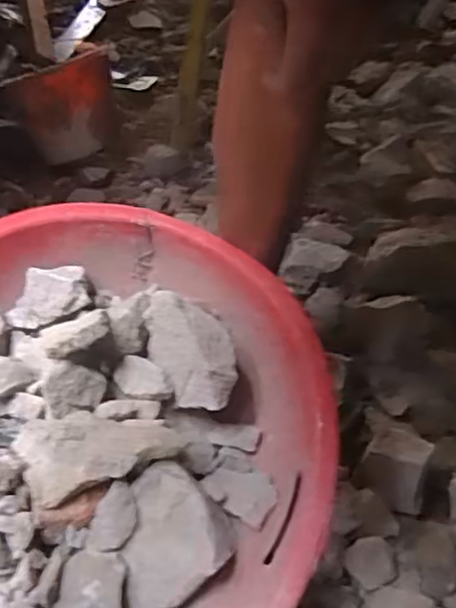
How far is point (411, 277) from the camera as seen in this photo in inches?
37.91

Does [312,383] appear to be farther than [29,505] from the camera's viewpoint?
Yes

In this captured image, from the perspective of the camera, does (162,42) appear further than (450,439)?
Yes

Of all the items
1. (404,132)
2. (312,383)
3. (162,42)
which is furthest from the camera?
(162,42)

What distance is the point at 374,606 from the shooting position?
2.003ft

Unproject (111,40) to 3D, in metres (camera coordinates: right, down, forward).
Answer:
(-0.318, -0.706, 1.663)

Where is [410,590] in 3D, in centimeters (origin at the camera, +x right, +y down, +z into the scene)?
(16.4, 26.6, 60.1)

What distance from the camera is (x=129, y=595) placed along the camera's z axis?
0.492 metres

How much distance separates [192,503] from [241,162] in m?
0.307

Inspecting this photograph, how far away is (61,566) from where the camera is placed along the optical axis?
0.491 m

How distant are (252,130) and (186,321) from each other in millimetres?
180

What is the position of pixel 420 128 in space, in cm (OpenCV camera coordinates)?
(39.5, -37.1, 142.3)

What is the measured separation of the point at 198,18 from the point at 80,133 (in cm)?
28.8

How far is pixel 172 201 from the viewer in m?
1.118

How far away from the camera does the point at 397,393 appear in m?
0.855

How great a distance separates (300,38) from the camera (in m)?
0.431

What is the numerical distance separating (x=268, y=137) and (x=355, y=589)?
0.441 meters

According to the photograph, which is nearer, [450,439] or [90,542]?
[90,542]

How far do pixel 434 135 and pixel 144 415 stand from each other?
3.493ft

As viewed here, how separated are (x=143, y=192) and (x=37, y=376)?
61.0 cm

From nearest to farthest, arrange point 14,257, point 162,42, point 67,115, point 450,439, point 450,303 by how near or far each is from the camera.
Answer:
point 14,257 → point 450,439 → point 450,303 → point 67,115 → point 162,42

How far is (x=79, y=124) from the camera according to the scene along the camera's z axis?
106.1 cm

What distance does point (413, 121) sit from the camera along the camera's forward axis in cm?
145.2
